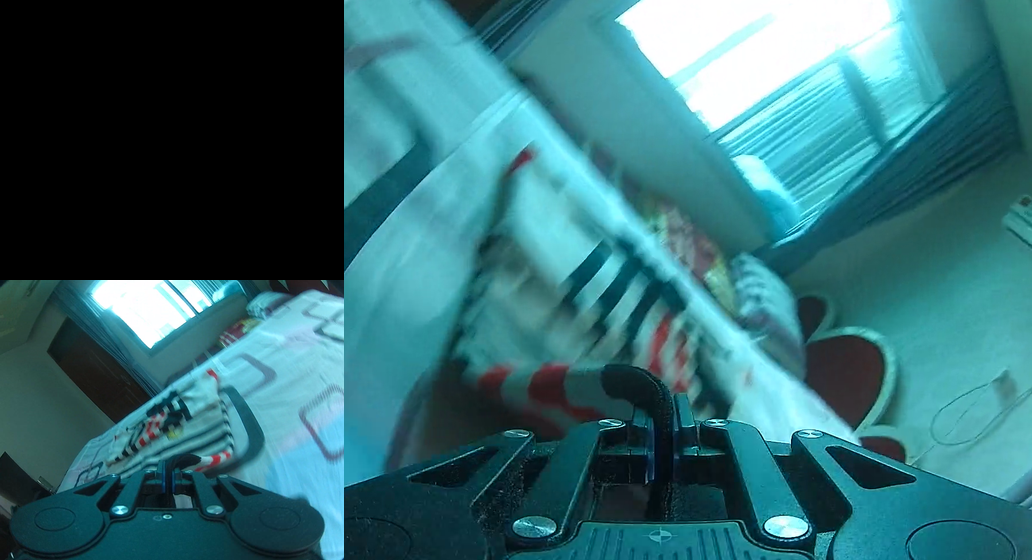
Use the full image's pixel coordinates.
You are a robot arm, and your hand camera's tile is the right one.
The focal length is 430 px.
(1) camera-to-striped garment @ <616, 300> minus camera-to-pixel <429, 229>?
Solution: 162 mm.
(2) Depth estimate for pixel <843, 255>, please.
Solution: 2537 mm.
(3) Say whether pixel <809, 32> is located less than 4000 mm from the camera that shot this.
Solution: Yes.
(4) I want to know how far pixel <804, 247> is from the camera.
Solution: 2470 mm.
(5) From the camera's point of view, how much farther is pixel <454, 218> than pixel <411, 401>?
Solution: 91 mm.
